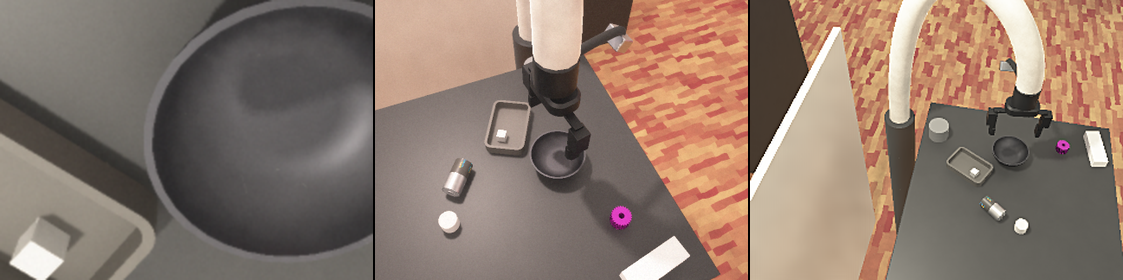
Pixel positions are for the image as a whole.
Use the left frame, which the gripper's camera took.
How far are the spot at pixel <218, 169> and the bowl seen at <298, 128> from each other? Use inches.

It's about 1.3 in.

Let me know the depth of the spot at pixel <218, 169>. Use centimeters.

Looks like 24.7 cm.

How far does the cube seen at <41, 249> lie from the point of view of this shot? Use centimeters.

It's 25.8 cm away.

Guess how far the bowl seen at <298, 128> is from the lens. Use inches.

It's about 9.6 in away.

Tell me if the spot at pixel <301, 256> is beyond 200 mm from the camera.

Yes.

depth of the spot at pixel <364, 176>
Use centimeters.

Its depth is about 24.3 cm.

